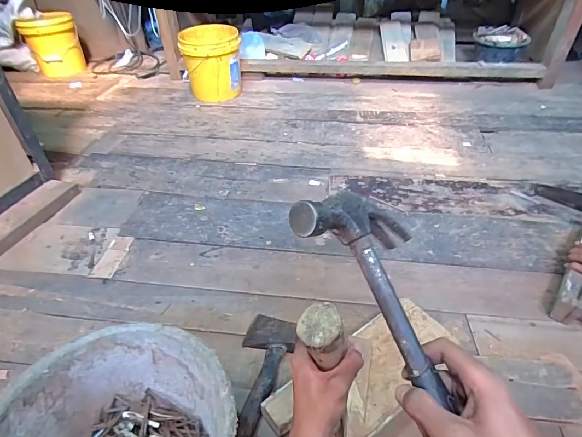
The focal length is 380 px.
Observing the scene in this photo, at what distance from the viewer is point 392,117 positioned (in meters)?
1.531

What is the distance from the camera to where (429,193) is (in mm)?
1125

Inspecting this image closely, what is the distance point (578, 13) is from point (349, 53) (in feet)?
3.167

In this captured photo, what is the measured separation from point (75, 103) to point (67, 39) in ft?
1.364

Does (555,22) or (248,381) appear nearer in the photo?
(248,381)

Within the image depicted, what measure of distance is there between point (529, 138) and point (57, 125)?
178.7cm

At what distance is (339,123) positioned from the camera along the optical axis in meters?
1.485

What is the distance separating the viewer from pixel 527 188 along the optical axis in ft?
3.684

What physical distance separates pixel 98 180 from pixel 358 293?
0.868 metres

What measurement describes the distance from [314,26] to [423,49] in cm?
56.4

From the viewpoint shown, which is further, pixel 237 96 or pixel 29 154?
pixel 237 96

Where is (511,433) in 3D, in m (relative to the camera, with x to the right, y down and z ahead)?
(0.135, 0.131, 0.229)

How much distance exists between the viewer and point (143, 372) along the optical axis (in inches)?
22.34

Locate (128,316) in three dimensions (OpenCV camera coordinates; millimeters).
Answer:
(-340, 206, 786)

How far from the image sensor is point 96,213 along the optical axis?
3.418ft

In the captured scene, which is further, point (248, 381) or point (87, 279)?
point (87, 279)

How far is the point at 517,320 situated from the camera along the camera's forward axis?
781 millimetres

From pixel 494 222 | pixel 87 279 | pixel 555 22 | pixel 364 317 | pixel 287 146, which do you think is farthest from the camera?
pixel 555 22

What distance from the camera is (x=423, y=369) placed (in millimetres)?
281

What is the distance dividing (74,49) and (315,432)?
6.875ft

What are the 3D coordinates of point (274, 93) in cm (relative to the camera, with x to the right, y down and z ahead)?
(-7.7, -57.8, 173.4)

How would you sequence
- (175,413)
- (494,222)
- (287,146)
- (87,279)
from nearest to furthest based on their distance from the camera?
(175,413) < (87,279) < (494,222) < (287,146)

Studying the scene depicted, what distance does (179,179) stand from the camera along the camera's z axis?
3.851 ft
